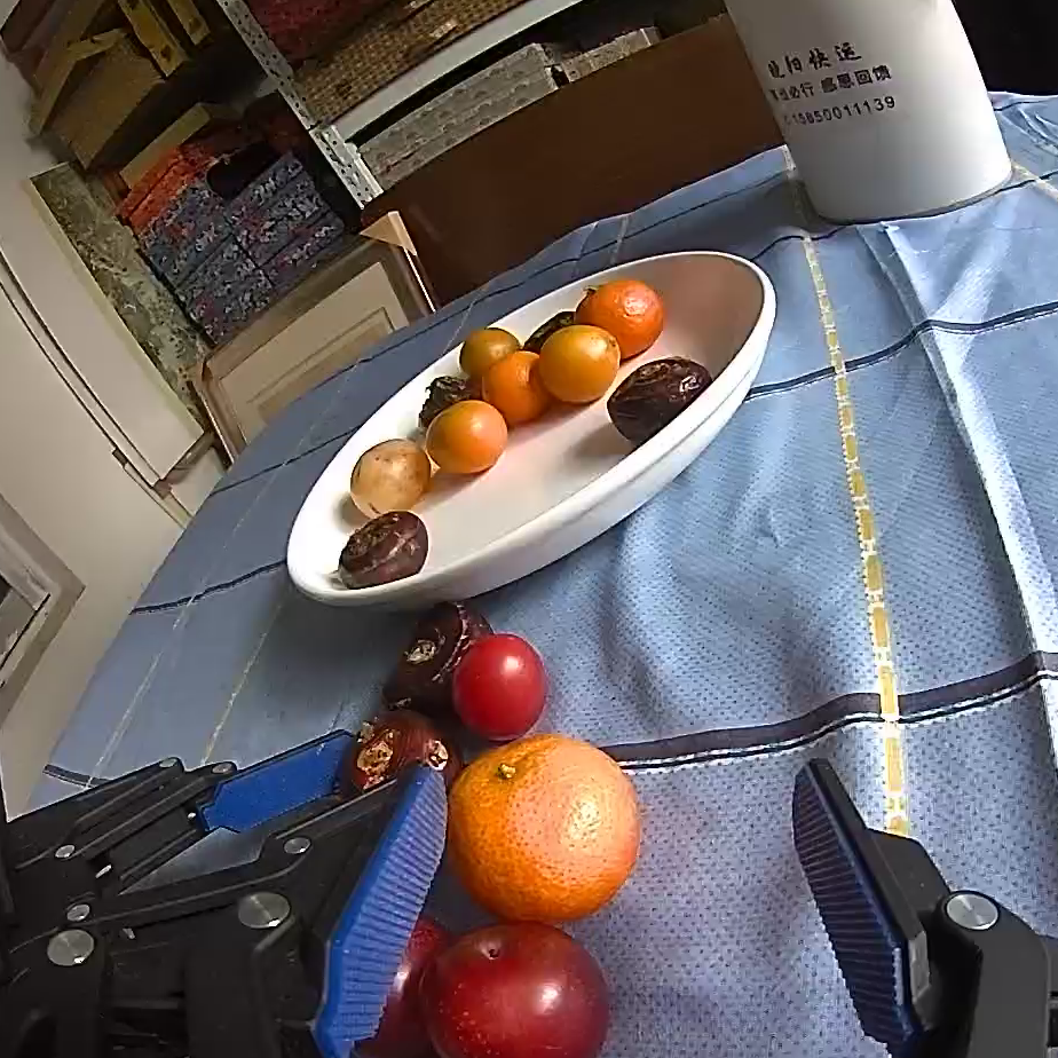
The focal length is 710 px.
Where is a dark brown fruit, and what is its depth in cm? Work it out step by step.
Location: (658, 389)
Endpoints: (617, 427), (691, 361)
Size in pixels = sqrt((691 - 617)^2 + (427 - 361)^2) = 99 px
Actual size: about 3.9 cm
Distance = focal length * actual size / size in pixels = 710 * 3.9 / 99 = 28.0 cm
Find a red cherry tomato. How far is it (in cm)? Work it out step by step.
Location: (499, 684)
Endpoints: (452, 687), (545, 687)
Size in pixels = 545 - 452 = 93 px
Actual size: about 2.7 cm
Distance = focal length * actual size / size in pixels = 710 * 2.7 / 93 = 20.6 cm
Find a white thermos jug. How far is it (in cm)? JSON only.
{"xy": [843, 12], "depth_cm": 26.7}
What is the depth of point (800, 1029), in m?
0.117
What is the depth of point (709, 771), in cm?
17.3
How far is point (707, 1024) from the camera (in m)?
0.127
